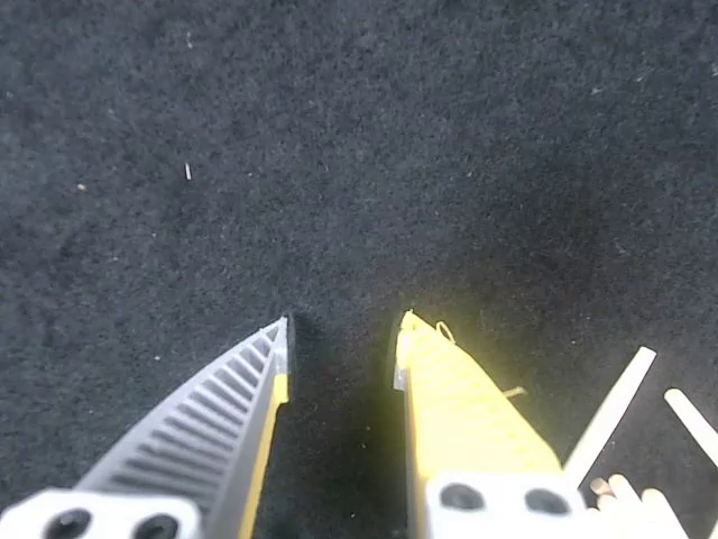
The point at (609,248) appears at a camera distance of 133 mm.
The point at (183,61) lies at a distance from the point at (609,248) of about 113 mm.
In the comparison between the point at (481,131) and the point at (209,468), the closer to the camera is the point at (209,468).
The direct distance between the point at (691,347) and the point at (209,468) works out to 132 mm.
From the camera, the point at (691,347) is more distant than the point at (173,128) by 29 mm.
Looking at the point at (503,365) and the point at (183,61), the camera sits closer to the point at (183,61).
